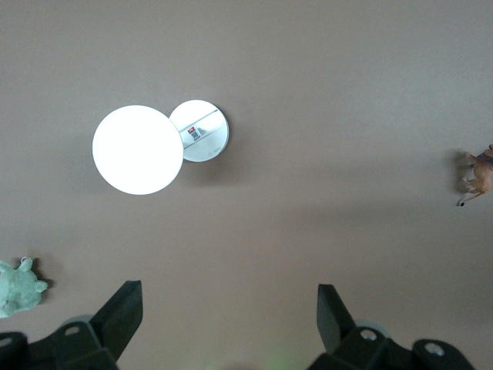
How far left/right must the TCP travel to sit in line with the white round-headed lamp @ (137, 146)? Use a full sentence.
The arm's lateral step to align the jaws with the white round-headed lamp @ (137, 146) is 13.7 centimeters to the left.
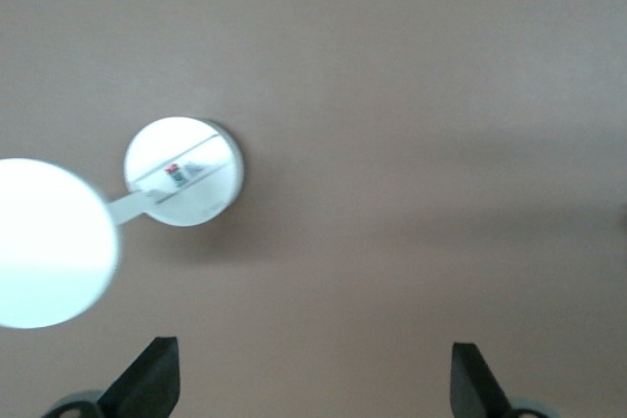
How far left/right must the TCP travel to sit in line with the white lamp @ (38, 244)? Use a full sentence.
The arm's lateral step to align the jaws with the white lamp @ (38, 244) is 19.7 centimeters to the left.
